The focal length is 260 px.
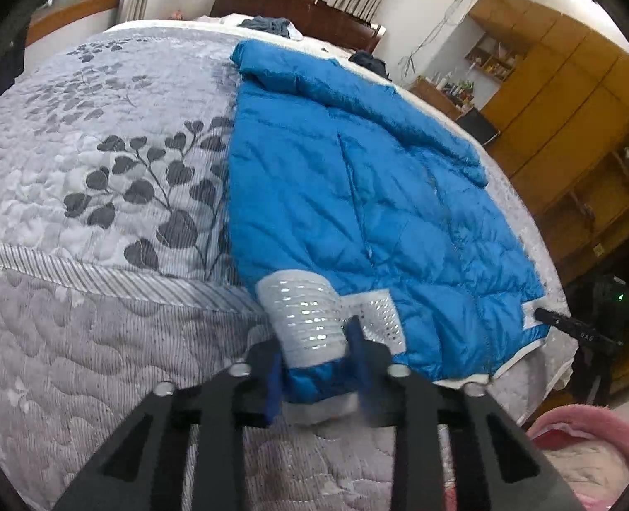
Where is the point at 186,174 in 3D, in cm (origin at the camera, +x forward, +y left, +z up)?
(16.2, 9.3, 5.9)

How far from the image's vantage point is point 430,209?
241 millimetres

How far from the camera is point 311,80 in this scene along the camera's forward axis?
0.263m

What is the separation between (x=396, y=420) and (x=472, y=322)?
16.8 cm

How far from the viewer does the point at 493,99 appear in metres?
1.439

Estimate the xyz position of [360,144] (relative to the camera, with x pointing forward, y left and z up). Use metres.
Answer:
(0.240, -0.046, 0.113)

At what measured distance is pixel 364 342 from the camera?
9.7 centimetres

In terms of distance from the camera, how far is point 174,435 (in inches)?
1.97

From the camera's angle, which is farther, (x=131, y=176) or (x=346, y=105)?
(x=346, y=105)

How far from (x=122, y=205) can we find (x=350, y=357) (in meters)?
0.160

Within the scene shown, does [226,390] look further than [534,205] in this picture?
No

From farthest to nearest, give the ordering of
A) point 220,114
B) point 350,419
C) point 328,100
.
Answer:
point 328,100 > point 220,114 > point 350,419

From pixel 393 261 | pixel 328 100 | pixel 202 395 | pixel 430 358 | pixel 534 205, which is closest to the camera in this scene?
pixel 202 395

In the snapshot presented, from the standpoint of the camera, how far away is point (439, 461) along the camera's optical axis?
0.126ft

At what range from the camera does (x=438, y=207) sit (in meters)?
0.254

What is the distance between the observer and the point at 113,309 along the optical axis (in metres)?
0.099

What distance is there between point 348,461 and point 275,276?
11.3 centimetres

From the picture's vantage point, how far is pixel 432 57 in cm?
208.6

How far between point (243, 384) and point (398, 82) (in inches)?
131.12

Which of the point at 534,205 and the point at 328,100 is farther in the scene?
the point at 534,205

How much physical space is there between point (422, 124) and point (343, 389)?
418 mm

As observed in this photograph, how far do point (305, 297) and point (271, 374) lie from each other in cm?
4.1

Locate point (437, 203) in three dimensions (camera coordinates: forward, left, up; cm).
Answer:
(25.5, -13.5, 5.8)
